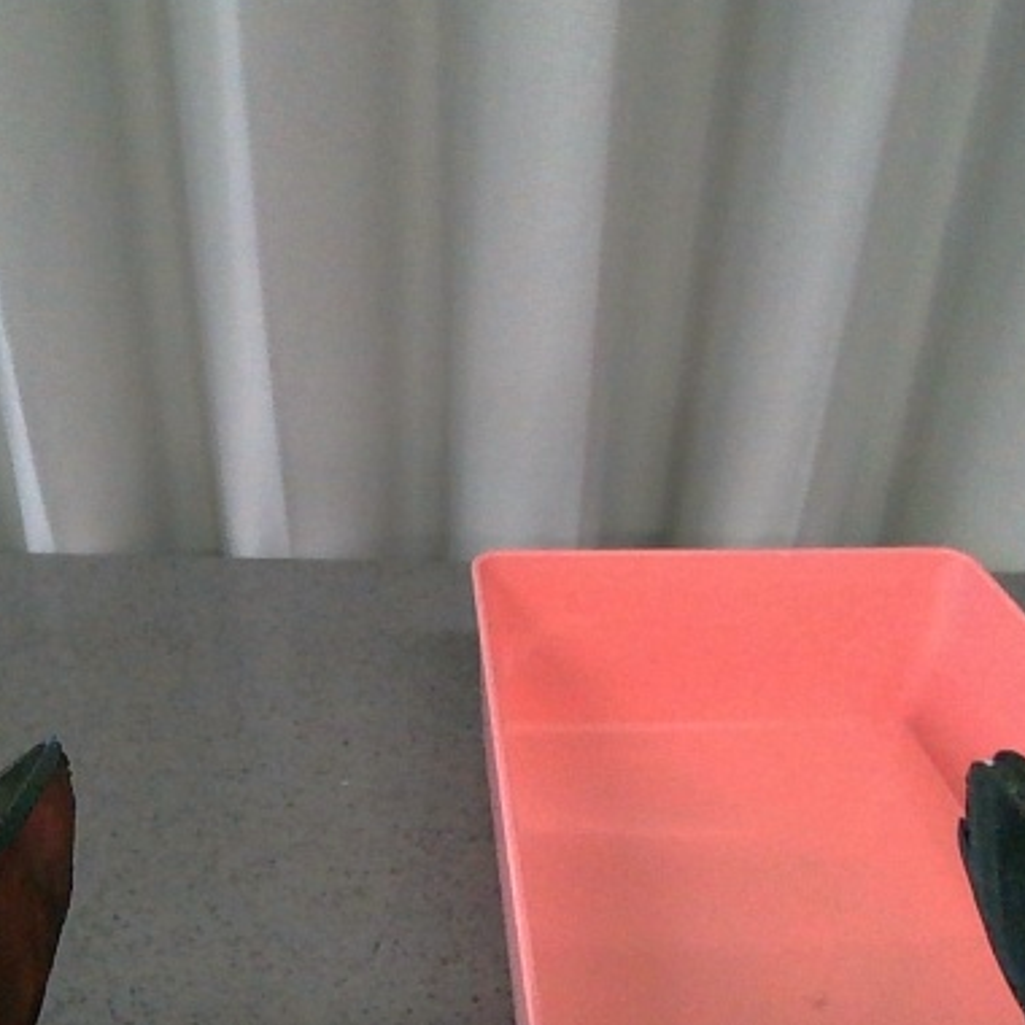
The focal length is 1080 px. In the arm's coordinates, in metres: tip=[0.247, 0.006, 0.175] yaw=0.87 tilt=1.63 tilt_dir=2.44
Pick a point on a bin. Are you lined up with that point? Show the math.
Bin: at (764, 824)
Going straight down, the gripper lands: below the image
Offset right in the image ≈ 0.148 m
Offset up in the image ≈ 0.302 m
Image right, in the arm's axes = (cos(yaw), sin(yaw)) = (cos(0.87), sin(0.87)) = (0.645, 0.764)
Image up, in the arm's axes = (-sin(yaw), cos(yaw)) = (-0.764, 0.645)
Move = offset right × image right + offset up × image up = 0.148 × (0.645, 0.764) + 0.302 × (-0.764, 0.645) = (-0.135, 0.308) m
New position = tip + move = (0.247, 0.006) + (-0.135, 0.308) = (0.112, 0.314) m
Distance to move = √((-0.135)² + 0.308²) = 0.336 m
Lined up (within 0.02 m)? 0.336 ≥ 0.02, so no
